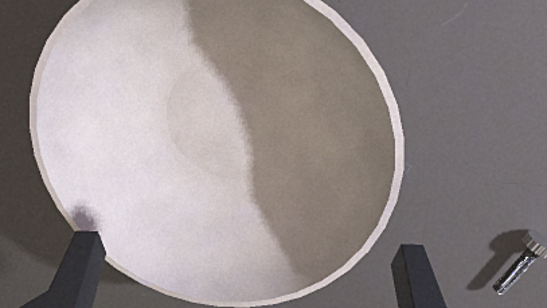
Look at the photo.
For this image, determine the depth of the bowl at pixel <217, 132>.
(A) 4.5 in
(B) 17.6 in
(C) 8.9 in
C
What is the depth value of point <308, 283>?
(A) 11.7 in
(B) 5.7 in
(C) 8.2 in
(D) 16.8 in
C
the camera and point <101, 39> less than 3 in apart?
(A) No
(B) Yes
A
Which of these is closer to the viewer: the bolt at pixel <528, 254> or point <135, 36>?
(A) point <135, 36>
(B) the bolt at pixel <528, 254>
A
Could you estimate how far point <495, 163> is from the camera?
(A) 15.0 in
(B) 8.7 in
B
